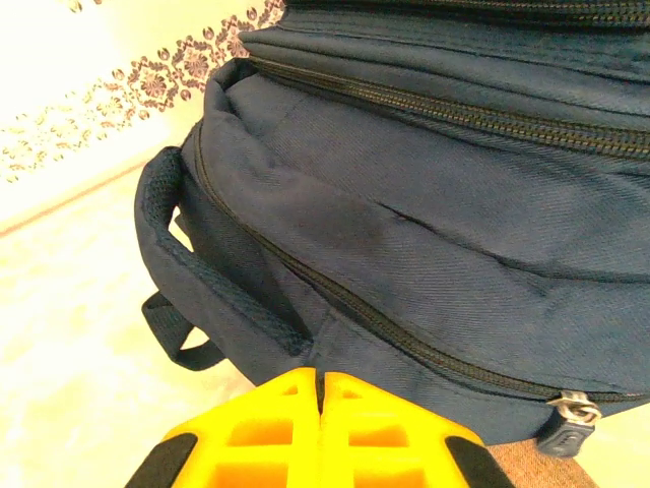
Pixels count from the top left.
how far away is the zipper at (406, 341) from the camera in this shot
It's 0.122 meters away.
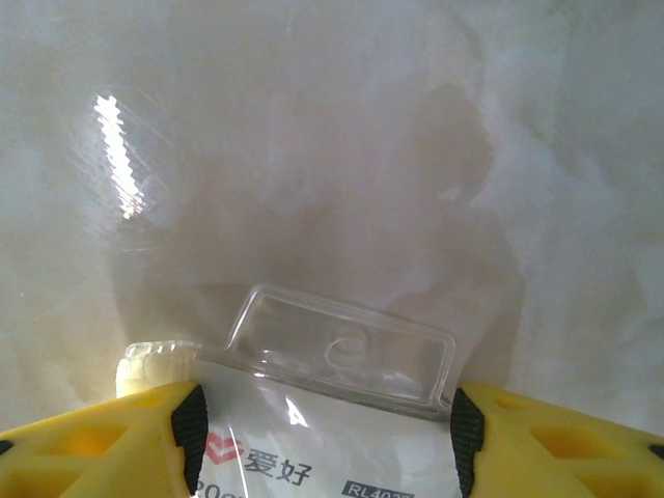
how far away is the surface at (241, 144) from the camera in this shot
It's 0.073 meters away.
